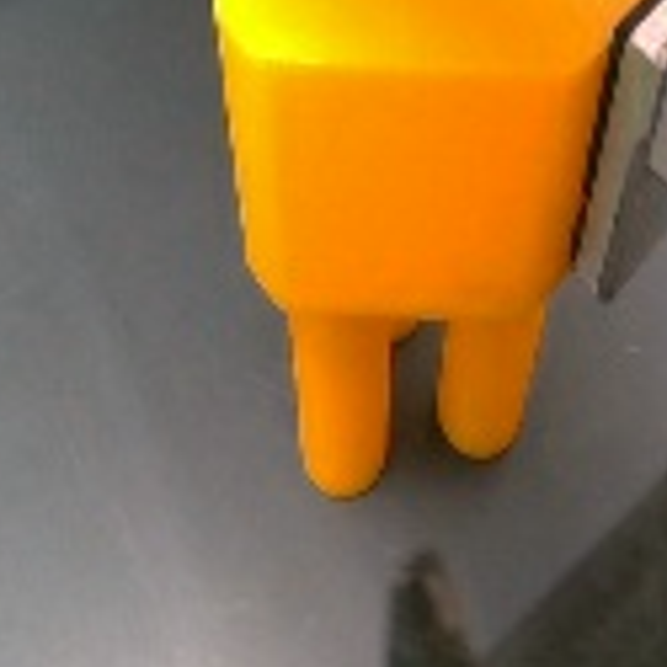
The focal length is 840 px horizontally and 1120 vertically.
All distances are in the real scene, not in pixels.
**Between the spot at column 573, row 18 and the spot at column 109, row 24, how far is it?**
17.6 cm

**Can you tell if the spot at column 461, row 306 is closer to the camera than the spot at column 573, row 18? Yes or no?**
No

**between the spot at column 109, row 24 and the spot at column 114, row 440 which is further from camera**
The spot at column 109, row 24

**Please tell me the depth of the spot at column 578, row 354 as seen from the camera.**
19.8 cm

